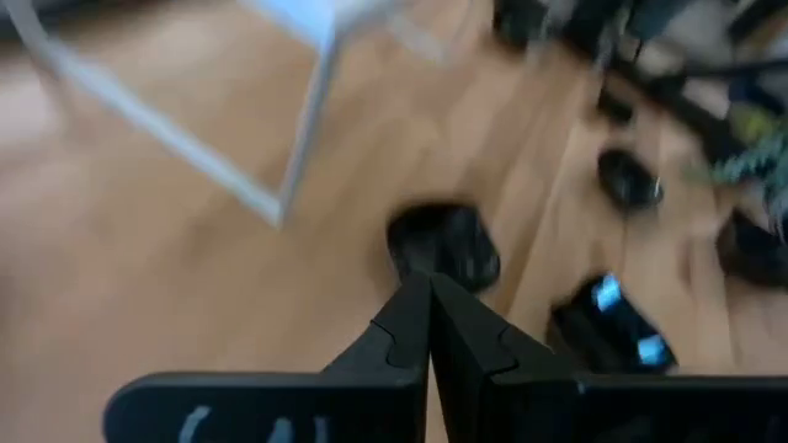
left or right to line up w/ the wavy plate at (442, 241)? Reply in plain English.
Right for the wavy plate.
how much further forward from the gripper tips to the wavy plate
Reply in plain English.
Close to 6.5 inches.
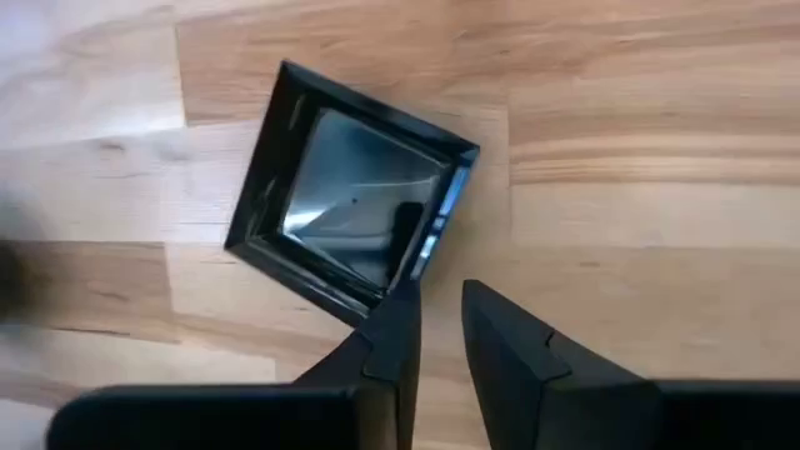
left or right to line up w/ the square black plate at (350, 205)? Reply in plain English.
Left for the square black plate at (350, 205).
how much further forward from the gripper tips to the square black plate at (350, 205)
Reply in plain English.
Close to 0.9 inches.
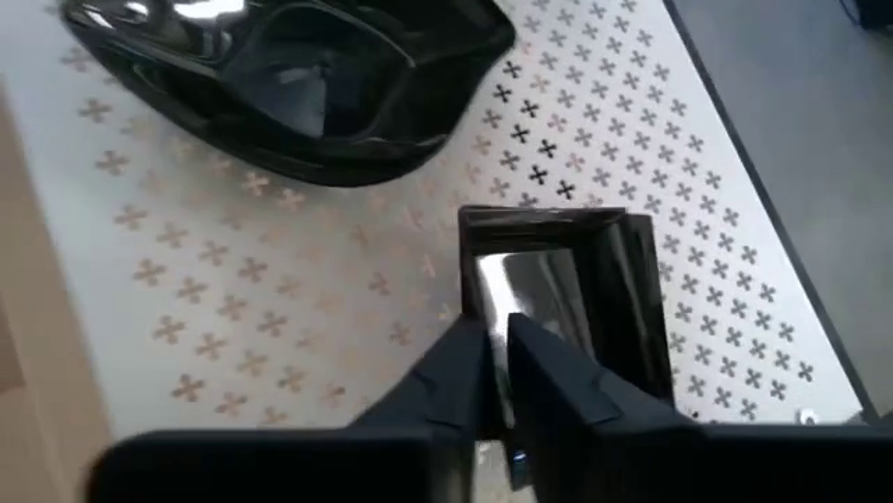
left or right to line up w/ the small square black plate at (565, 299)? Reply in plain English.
Right for the small square black plate at (565, 299).
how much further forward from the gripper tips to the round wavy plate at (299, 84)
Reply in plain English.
Close to 1.3 inches.
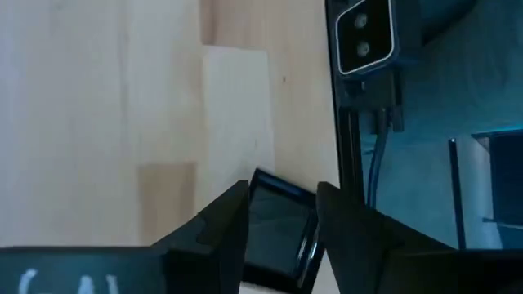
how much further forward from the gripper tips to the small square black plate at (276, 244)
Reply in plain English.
Close to 1.5 inches.
